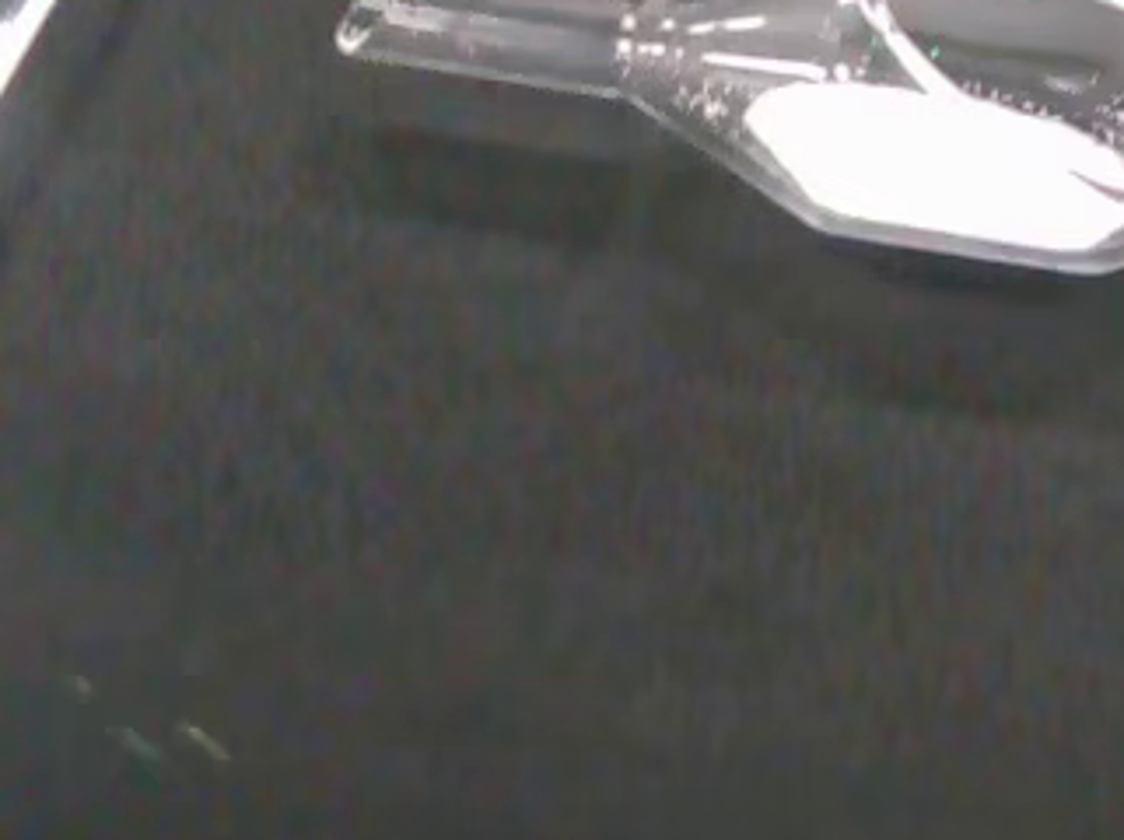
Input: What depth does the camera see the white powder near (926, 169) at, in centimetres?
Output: 26.2 centimetres from the camera.
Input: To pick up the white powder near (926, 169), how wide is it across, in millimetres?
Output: 16 millimetres, roughly.
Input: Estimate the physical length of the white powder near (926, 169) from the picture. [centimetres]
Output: Around 4.4 centimetres, longest side.
